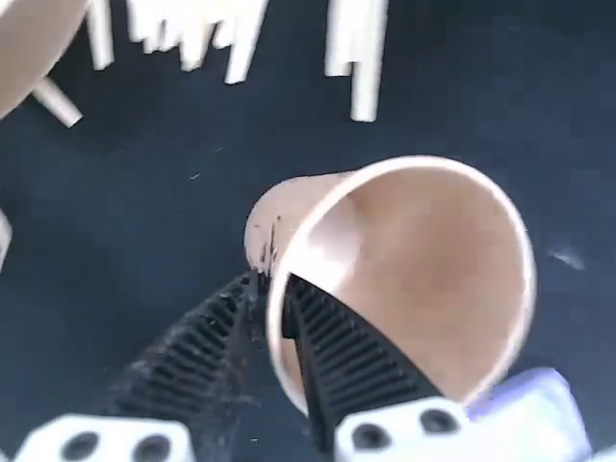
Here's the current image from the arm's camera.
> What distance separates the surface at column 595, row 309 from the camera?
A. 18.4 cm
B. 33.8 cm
B.
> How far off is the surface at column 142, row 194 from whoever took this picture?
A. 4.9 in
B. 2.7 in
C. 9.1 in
C.
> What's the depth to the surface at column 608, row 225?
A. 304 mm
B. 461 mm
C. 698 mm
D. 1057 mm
A.
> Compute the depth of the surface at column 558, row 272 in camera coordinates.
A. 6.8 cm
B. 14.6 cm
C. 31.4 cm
C.
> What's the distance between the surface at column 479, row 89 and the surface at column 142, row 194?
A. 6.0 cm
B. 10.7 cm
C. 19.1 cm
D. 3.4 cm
C.
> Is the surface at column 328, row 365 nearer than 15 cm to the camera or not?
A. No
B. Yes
B.
